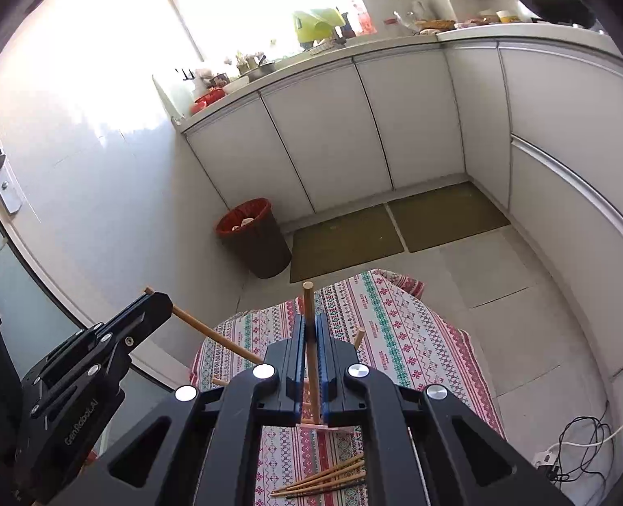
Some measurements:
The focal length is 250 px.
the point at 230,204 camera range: 120.2 centimeters
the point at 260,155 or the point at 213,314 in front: The point at 213,314
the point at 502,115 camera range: 55.0 centimeters
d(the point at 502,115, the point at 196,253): 121.3 centimeters
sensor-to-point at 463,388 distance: 30.5 centimeters
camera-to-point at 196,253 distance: 88.7 centimeters
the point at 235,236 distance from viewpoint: 96.7 centimeters
